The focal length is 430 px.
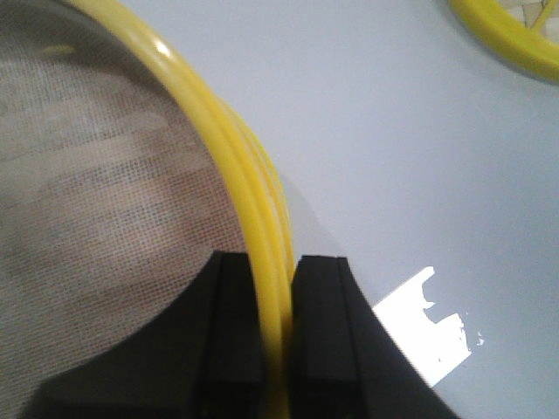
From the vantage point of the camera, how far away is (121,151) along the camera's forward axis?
162mm

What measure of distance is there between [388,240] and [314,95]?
0.107 metres

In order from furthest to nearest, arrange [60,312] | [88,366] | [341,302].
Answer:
1. [60,312]
2. [341,302]
3. [88,366]

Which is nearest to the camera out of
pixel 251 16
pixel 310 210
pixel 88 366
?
pixel 88 366

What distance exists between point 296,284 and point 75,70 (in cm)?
11.6

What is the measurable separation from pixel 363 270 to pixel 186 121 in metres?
0.157

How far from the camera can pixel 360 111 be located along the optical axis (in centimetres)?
28.9

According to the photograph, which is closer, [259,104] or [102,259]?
[102,259]

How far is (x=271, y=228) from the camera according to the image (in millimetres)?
94

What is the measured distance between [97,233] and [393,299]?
181 mm

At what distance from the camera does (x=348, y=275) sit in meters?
0.105

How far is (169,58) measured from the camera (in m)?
0.091

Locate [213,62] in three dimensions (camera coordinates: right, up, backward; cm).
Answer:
(-4.4, 8.5, -28.6)

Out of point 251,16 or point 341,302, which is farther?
point 251,16

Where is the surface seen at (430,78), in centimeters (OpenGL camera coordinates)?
(10.4, 7.8, -30.0)

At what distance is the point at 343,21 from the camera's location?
30.3 centimetres

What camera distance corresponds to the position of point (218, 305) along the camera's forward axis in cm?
9.1

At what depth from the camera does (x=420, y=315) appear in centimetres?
26.4

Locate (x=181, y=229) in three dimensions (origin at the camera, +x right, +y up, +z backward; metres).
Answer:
(-0.036, -0.014, -0.157)

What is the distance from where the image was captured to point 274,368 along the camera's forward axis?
8.5cm

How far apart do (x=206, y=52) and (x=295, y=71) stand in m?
0.061

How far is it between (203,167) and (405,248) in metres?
0.163

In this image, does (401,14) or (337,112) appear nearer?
(337,112)
